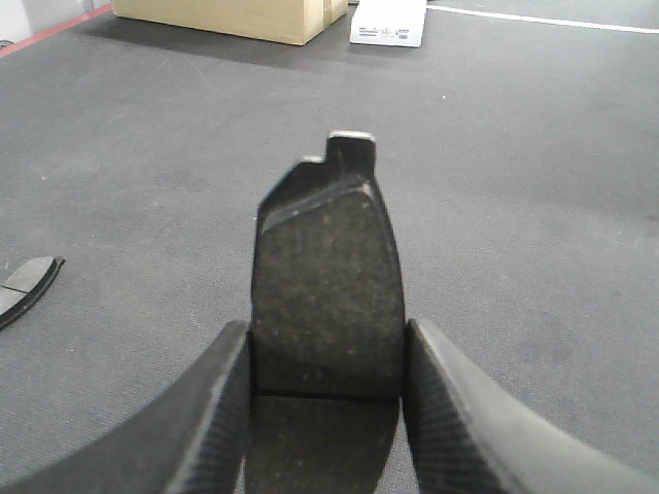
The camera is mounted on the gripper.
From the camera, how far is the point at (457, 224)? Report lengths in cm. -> It's roughly 56.9 centimetres from the lens.
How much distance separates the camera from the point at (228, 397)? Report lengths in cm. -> Roughly 9.1 centimetres.
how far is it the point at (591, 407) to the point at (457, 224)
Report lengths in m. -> Roughly 0.233 metres in a straight line.
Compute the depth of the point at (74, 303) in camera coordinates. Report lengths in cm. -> 47.1 centimetres or so.
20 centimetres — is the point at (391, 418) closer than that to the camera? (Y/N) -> Y.
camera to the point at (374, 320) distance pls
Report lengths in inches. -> It's roughly 4.6 inches from the lens.
